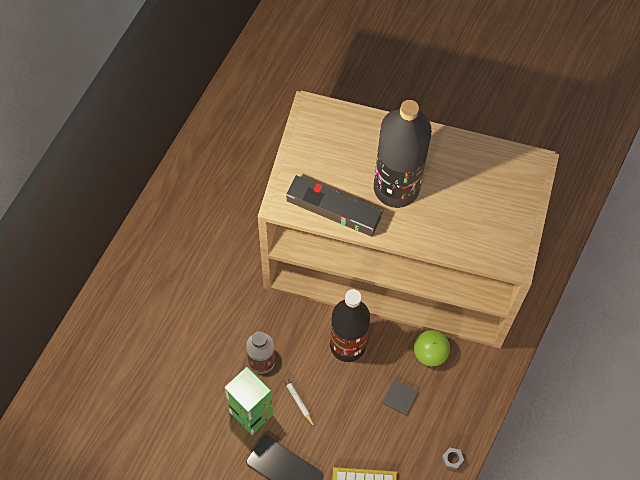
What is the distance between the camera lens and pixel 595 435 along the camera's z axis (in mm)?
3537

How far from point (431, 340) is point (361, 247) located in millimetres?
251

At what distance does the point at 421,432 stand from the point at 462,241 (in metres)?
0.474

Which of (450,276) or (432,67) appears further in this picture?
(432,67)

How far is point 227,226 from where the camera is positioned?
2.749 metres

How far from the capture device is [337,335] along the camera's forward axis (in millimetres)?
2500

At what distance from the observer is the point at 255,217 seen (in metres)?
2.758

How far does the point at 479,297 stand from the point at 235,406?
1.732 feet

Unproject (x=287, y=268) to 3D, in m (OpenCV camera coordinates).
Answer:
(-0.070, 0.061, 2.697)

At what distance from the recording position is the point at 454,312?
2.664 meters

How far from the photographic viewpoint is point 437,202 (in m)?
2.352

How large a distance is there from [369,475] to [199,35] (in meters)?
0.988

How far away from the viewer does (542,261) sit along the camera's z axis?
272.7 centimetres

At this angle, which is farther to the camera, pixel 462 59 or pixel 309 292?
pixel 462 59

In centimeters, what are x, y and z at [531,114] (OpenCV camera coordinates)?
(48.3, -28.7, 286.4)

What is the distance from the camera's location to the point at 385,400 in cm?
259.8

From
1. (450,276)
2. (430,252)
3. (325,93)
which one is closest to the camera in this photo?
(430,252)
